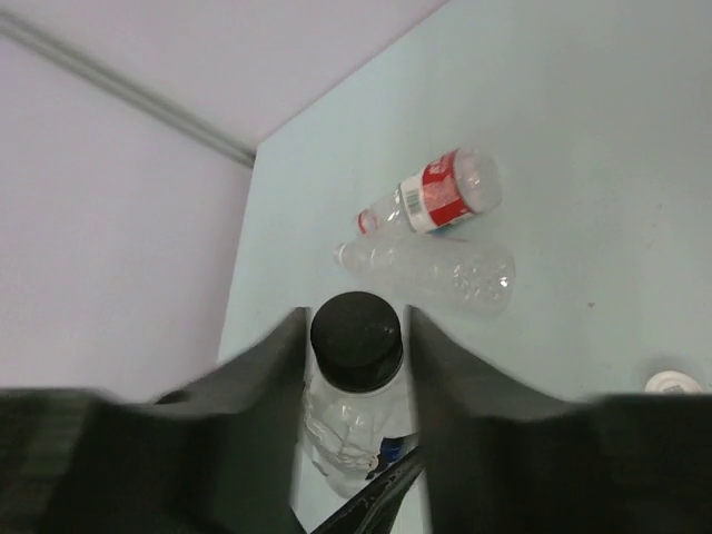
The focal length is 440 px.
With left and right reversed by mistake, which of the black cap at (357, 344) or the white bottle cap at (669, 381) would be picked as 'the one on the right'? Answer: the black cap
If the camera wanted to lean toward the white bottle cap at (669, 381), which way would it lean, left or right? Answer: right
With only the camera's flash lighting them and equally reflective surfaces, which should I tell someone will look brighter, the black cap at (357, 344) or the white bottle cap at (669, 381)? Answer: the black cap
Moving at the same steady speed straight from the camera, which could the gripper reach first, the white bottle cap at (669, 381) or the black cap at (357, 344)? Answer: the black cap
